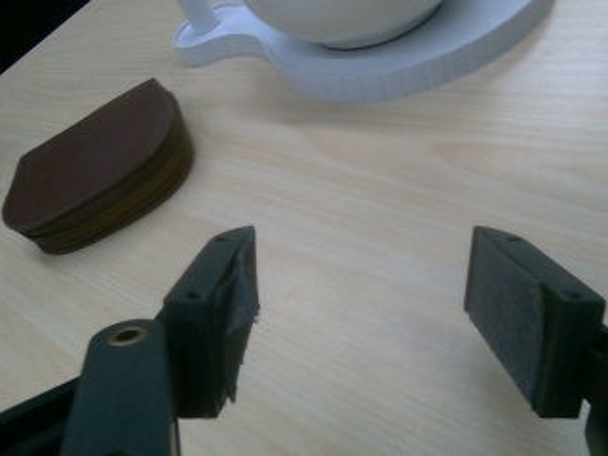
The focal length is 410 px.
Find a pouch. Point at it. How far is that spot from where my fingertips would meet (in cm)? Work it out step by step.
Where the fingertips would meet: pixel (356, 251), depth ≈ 11.2 cm
Pouch: pixel (97, 166), depth ≈ 21.2 cm
Forward = object depth - fingertip depth = 21.2 - 11.2 = 10.0 cm
Right of the fingertips ≈ -12.6 cm
Down from the fingertips ≈ -3.8 cm
Total distance = sqrt(forward^2 + right^2 + down^2) = sqrt(10.0^2 + (-12.6)^2 + (-3.8)^2) = 16.5 cm
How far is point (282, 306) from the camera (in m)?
0.158
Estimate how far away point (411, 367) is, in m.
0.129
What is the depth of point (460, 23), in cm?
19.4
